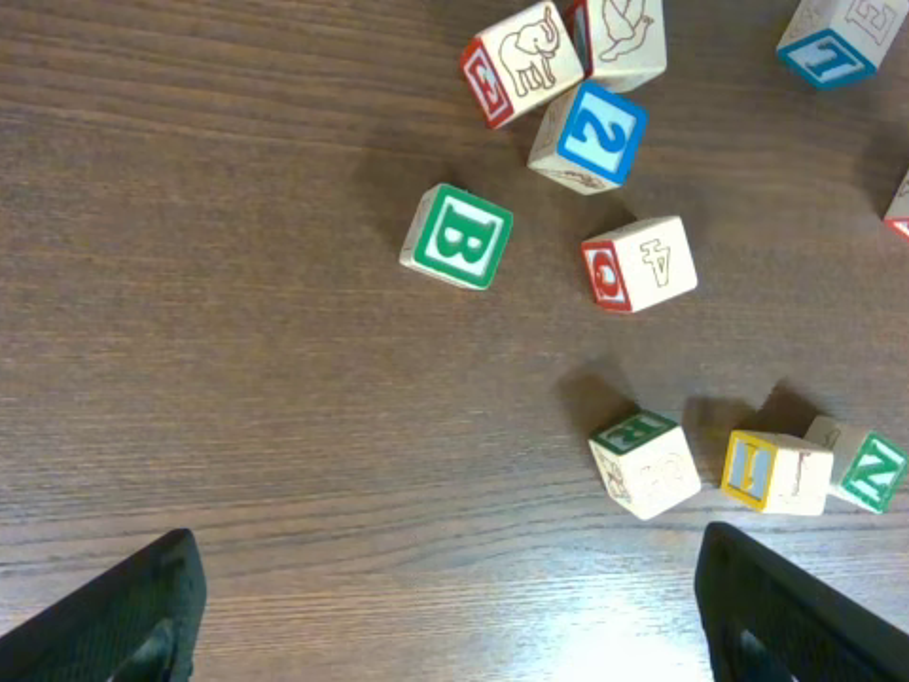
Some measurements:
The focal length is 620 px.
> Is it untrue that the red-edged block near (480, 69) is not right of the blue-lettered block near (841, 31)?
no
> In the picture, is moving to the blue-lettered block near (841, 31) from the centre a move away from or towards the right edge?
towards
